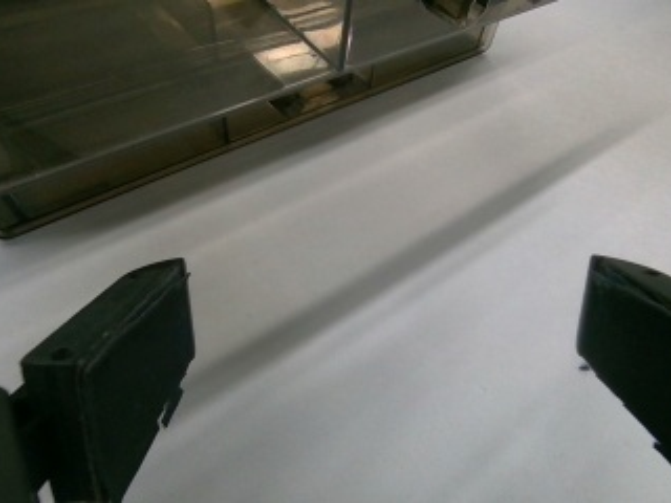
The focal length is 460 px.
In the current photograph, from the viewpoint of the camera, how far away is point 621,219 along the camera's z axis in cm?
17.8

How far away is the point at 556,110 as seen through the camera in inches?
8.59

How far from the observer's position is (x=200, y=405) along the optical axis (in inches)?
4.81

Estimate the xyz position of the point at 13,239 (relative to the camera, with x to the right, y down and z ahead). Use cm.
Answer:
(-10.5, -0.4, 14.8)

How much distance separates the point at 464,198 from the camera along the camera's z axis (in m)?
0.177

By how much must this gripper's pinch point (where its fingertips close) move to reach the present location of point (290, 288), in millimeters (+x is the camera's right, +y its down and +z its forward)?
(-25, 4, 33)

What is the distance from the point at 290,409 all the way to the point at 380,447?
0.026 meters

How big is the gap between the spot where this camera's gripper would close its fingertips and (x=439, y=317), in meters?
0.041

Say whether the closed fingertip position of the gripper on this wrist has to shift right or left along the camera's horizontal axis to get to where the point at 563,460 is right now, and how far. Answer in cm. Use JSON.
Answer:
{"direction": "right", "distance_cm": 5.1}

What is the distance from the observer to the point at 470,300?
0.491 feet

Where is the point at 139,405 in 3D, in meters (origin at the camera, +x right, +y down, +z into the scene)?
(-0.030, 0.024, 0.070)

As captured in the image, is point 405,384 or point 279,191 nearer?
point 405,384

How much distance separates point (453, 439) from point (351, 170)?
0.104 metres

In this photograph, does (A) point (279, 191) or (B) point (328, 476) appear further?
(A) point (279, 191)

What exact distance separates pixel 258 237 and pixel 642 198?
15.8 cm

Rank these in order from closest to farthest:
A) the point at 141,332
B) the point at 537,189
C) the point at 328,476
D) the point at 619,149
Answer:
the point at 141,332 → the point at 328,476 → the point at 537,189 → the point at 619,149

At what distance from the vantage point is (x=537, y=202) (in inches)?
7.08

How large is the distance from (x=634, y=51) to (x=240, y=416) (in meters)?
0.290

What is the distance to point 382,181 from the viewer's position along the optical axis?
0.179 meters

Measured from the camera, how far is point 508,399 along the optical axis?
131 mm

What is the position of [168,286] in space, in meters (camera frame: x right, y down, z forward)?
(-0.028, 0.006, 0.078)

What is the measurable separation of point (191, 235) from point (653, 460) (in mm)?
154

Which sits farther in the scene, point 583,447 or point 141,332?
point 583,447

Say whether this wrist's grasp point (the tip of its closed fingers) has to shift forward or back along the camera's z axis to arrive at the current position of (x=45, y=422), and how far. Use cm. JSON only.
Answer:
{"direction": "back", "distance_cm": 5.8}

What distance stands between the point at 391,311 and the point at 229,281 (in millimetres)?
52

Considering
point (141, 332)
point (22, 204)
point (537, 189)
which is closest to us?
point (141, 332)

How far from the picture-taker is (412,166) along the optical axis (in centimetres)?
18.6
